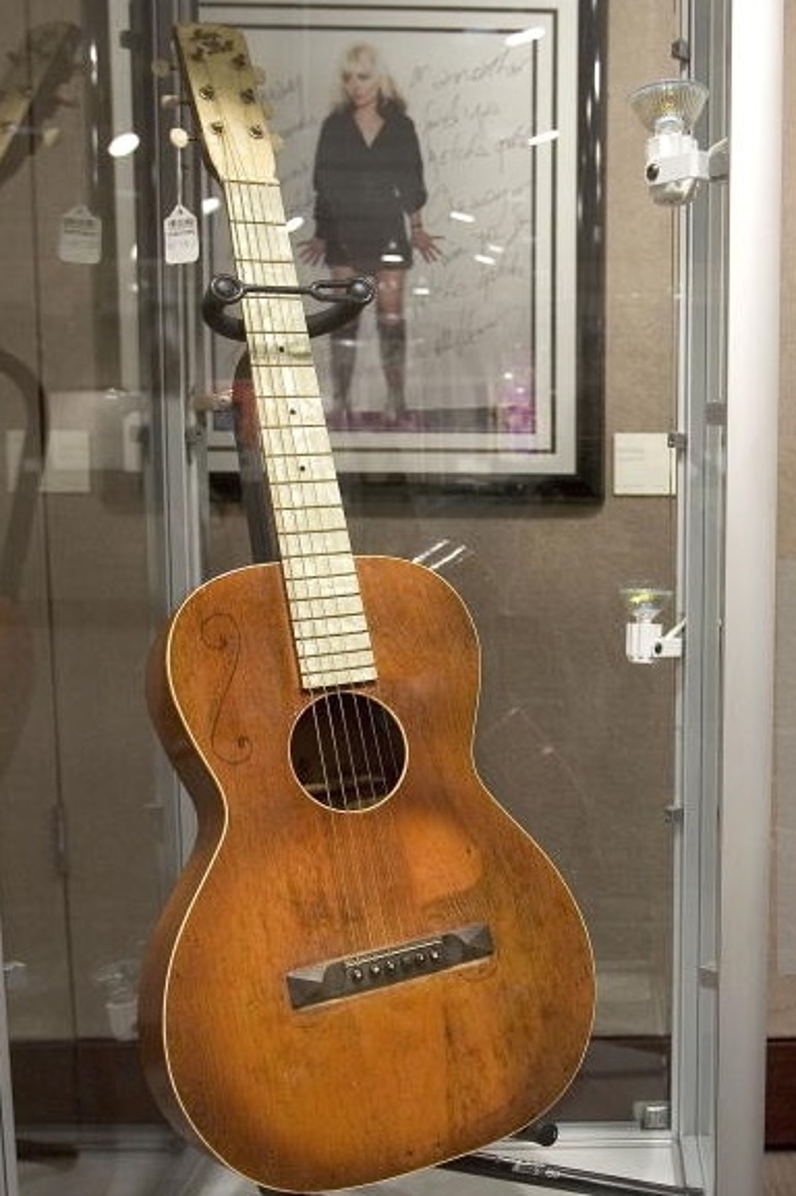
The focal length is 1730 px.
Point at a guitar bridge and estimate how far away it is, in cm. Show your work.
Pixel: (388, 966)
Edges: (289, 993), (490, 940)
Apparent size = √((490 − 289)² + (993 − 940)²) = 208 px
True size ≈ 16.8 cm
Distance from the camera = focal length × true size / apparent size = 1730 × 16.8 / 208 = 139.7 cm
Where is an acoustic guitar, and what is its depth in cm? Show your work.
Pixel: (340, 813)
Edges: (224, 34), (382, 1178)
Apparent size = √((382 − 224)² + (1178 − 34)²) = 1155 px
True size ≈ 94.7 cm
Distance from the camera = focal length × true size / apparent size = 1730 × 94.7 / 1155 = 141.8 cm
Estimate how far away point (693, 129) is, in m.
1.415
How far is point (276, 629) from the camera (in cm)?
143.7
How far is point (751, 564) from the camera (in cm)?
137.4
